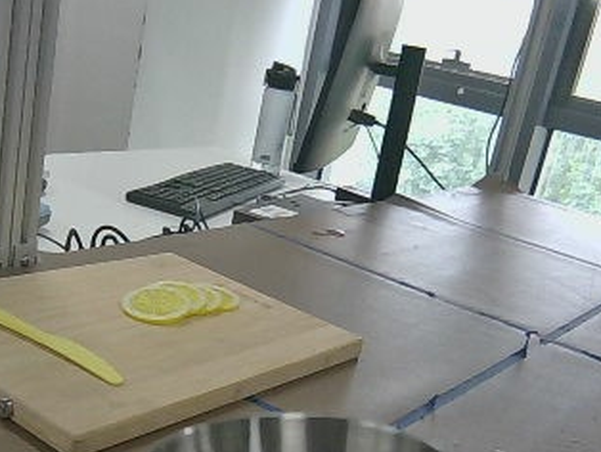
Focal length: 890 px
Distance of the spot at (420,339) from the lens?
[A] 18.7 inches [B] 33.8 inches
B
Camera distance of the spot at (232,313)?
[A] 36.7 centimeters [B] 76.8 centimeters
B
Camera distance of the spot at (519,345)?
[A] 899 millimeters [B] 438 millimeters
A
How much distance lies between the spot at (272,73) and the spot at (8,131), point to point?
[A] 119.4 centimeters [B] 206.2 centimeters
A
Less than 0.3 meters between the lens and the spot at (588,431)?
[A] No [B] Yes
A
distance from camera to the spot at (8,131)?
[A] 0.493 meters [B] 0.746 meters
B
